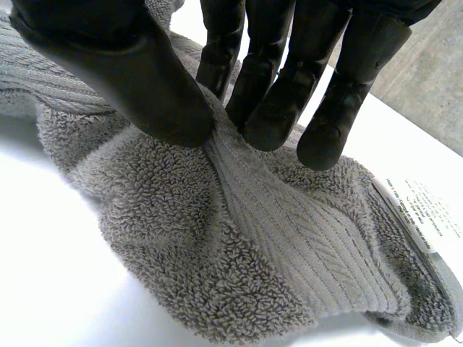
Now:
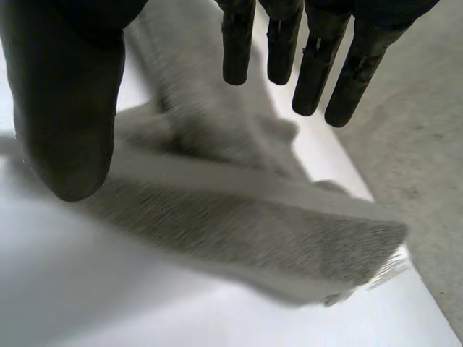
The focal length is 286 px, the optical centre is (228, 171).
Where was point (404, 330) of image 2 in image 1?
out of view
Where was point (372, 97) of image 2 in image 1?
[408, 48]
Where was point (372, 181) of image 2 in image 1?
[444, 133]
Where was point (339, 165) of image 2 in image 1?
[406, 132]
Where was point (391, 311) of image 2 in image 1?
out of view
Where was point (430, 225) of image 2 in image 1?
out of view
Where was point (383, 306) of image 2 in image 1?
out of view
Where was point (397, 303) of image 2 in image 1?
out of view
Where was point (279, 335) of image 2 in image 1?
out of view
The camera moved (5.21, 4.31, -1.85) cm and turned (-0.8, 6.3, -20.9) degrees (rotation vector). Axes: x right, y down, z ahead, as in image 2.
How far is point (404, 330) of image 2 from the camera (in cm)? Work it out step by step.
In image 1: out of view, so can't triangulate
Depth ≈ 38.1 cm
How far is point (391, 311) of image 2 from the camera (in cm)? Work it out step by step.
In image 1: out of view, so can't triangulate
Depth ≈ 38.3 cm
